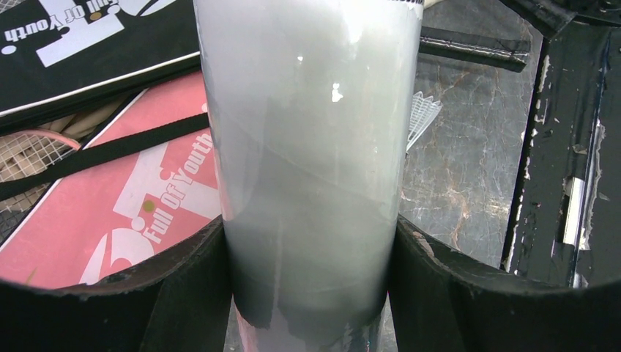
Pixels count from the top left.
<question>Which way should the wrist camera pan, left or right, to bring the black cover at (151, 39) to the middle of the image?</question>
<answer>left</answer>
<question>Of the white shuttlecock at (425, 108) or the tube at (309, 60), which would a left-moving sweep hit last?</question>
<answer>the tube</answer>
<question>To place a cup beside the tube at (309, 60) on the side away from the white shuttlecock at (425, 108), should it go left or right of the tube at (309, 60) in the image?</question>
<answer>left</answer>
